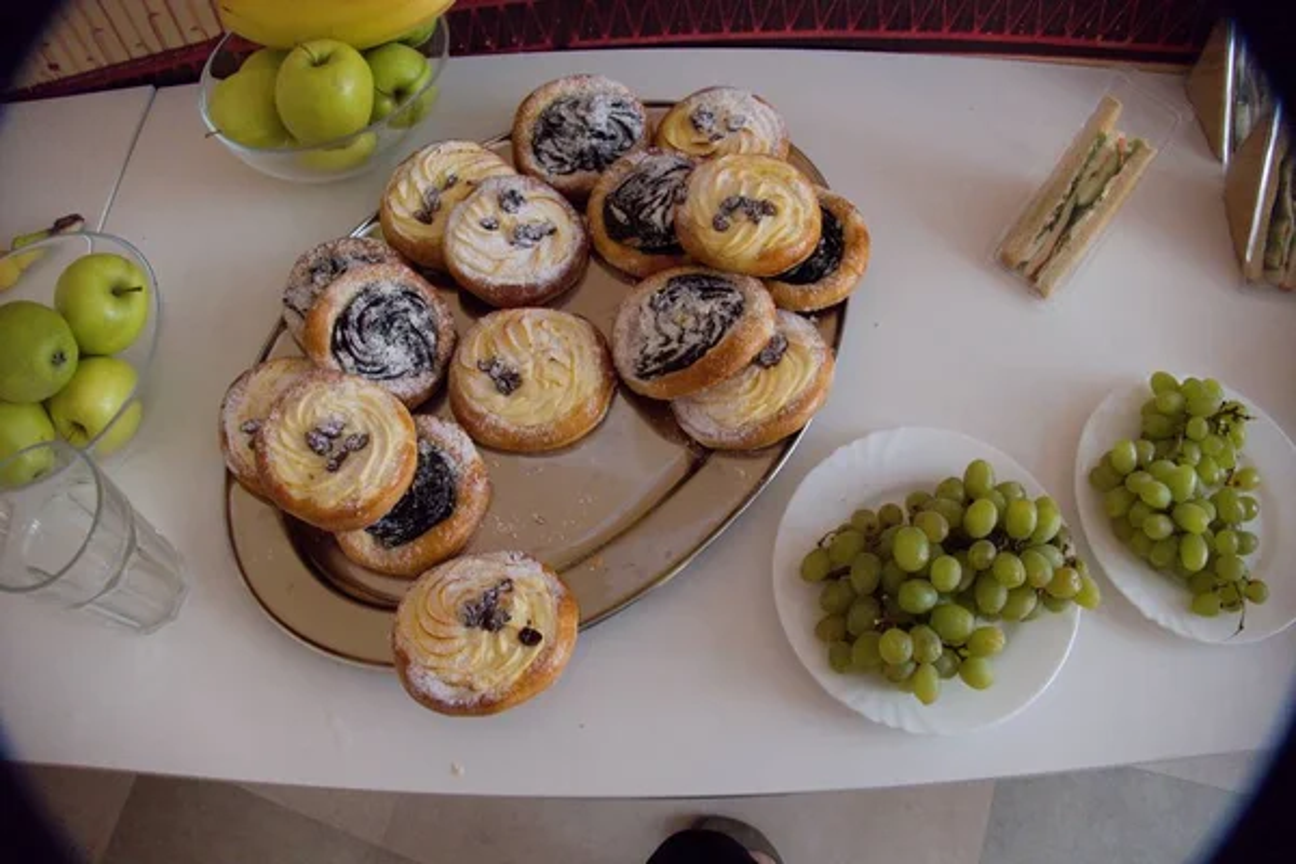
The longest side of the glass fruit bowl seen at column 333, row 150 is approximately 7in.
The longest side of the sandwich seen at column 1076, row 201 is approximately 6in.
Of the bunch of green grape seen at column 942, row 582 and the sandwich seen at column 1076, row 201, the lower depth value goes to the bunch of green grape.
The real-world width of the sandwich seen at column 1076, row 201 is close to 2in.
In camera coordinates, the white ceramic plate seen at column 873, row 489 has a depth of 38in.
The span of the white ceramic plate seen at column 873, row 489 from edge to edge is 8in.
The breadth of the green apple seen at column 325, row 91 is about 3in.
